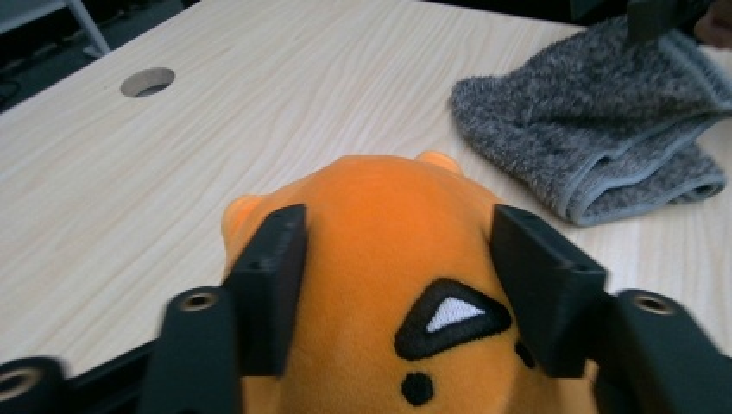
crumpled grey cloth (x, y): 594,130
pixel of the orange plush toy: 389,226
